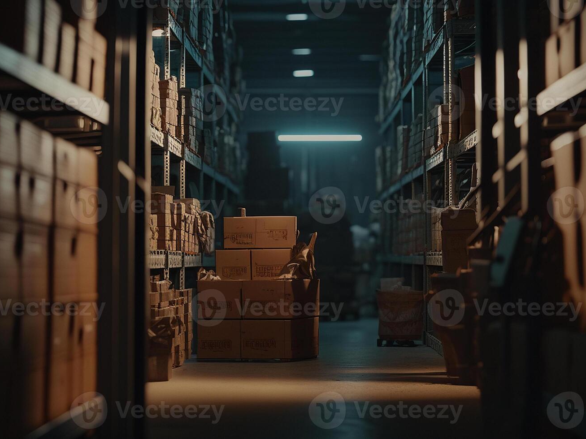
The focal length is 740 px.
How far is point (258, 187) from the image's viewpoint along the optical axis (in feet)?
52.1

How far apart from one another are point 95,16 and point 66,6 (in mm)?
397

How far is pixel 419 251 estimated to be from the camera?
34.5ft

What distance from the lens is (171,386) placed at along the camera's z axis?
6.71 metres

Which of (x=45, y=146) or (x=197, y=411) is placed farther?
(x=197, y=411)

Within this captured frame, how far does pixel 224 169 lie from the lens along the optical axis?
43.0 ft

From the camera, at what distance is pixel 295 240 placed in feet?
30.6

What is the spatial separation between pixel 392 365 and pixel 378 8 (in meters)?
7.96

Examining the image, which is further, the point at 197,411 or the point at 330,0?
the point at 330,0

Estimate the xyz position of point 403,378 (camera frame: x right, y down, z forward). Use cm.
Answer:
(105, 151, 706)

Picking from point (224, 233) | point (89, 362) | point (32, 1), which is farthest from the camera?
point (224, 233)

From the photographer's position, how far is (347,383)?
22.4ft

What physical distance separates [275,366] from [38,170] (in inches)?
194

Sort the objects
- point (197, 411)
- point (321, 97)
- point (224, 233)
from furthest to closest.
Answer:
point (321, 97) > point (224, 233) > point (197, 411)

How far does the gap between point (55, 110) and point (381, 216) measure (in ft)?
39.9

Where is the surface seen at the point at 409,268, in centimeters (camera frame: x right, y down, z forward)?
(217, 91, 1390)

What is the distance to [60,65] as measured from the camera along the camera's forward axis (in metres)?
3.77

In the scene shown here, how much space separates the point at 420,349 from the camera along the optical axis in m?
9.73

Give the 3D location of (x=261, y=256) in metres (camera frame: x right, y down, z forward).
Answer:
(-0.39, 0.46, 9.16)

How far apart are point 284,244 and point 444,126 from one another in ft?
7.82

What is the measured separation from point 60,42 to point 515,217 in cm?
248

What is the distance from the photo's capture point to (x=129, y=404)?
4079 millimetres
